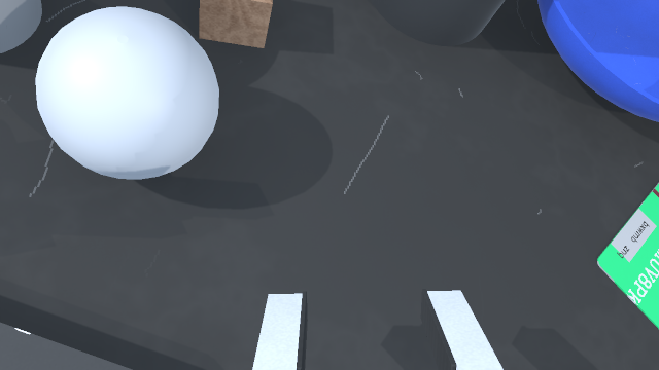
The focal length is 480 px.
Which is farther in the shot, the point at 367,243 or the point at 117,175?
the point at 367,243

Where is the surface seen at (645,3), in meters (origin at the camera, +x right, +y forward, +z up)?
(0.195, 0.299, 0.112)

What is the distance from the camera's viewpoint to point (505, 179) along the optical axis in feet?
0.739

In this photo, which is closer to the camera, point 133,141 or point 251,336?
point 133,141

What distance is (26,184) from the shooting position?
0.561 ft

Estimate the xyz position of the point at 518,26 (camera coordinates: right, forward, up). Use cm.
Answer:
(10.6, 27.3, 9.0)

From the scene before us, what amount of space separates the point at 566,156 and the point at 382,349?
5.46 inches

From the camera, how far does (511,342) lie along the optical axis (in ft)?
0.630

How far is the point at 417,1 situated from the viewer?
23.0 centimetres

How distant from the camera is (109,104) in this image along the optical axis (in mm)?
137

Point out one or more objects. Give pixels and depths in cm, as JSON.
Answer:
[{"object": "ball", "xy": [127, 93], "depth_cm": 13.7}, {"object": "bowl", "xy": [616, 42], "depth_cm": 28.2}]

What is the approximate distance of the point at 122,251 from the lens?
0.557ft

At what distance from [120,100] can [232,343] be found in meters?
0.088

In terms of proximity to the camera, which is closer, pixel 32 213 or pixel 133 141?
pixel 133 141

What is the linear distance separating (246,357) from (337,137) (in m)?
0.098

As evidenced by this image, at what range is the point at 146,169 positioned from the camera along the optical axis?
0.154 m

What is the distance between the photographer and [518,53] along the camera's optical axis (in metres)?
0.263

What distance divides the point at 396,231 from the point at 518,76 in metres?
0.119
